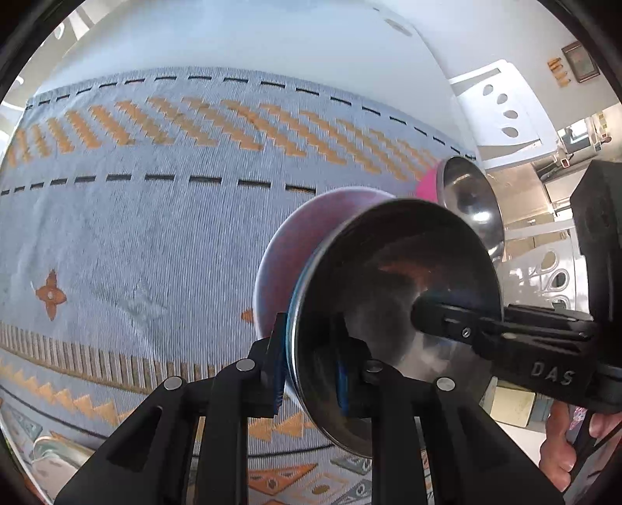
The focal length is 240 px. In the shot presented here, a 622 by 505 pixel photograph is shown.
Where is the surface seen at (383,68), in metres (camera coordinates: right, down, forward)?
(0.122, -0.310, 0.285)

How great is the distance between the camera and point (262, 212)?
0.18 m

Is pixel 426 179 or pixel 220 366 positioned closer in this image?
pixel 220 366

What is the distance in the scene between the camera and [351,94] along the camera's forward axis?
0.795 ft

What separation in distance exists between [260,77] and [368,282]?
24.1 cm

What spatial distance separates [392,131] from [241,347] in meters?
0.28

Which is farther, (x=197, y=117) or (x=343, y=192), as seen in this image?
(x=197, y=117)

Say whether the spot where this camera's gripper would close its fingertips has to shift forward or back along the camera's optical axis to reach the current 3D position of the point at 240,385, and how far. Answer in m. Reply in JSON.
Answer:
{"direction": "back", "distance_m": 0.064}

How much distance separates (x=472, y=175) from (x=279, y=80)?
0.24 m

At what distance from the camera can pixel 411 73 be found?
315 millimetres

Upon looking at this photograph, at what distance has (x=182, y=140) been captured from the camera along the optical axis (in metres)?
0.17

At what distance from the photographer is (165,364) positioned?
0.14 metres

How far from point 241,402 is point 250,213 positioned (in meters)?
0.14

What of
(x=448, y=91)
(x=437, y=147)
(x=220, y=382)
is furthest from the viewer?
(x=448, y=91)

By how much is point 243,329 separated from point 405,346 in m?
0.12

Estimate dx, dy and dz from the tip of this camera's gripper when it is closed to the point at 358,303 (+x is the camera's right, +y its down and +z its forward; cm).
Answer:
(2.9, -0.8, 0.4)

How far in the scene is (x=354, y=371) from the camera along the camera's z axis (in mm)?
77

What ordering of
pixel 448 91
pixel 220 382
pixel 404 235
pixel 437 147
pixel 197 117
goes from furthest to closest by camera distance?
pixel 448 91, pixel 437 147, pixel 197 117, pixel 404 235, pixel 220 382

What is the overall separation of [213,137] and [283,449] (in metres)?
0.28

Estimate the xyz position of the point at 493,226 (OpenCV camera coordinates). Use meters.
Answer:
(0.208, -0.035, 0.208)

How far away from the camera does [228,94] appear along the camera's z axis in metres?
0.19

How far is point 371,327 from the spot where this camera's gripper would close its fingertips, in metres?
0.04

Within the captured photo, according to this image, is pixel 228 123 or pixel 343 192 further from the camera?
pixel 228 123

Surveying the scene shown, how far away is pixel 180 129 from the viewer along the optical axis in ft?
0.56

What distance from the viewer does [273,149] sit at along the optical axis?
0.20 meters

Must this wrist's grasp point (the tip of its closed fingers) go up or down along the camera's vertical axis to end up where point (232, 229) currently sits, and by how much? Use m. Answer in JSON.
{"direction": "up", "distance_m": 0.056}

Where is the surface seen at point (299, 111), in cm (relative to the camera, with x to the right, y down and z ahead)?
(-1.0, -14.9, 21.3)
